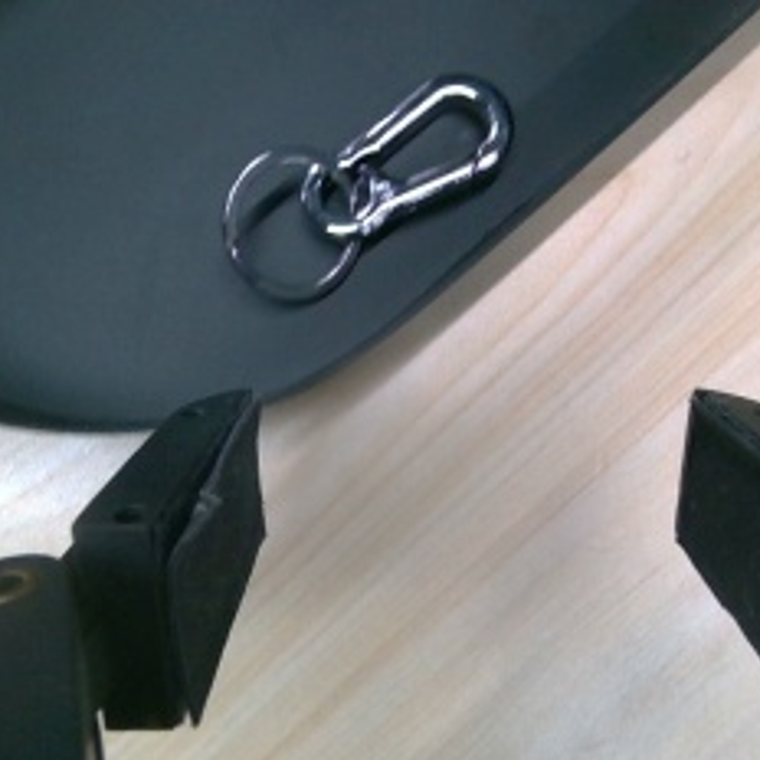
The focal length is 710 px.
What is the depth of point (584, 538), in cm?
16.0
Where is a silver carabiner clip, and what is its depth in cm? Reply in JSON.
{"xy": [381, 201], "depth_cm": 15.1}
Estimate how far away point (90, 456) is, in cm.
14.5
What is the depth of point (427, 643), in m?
0.154
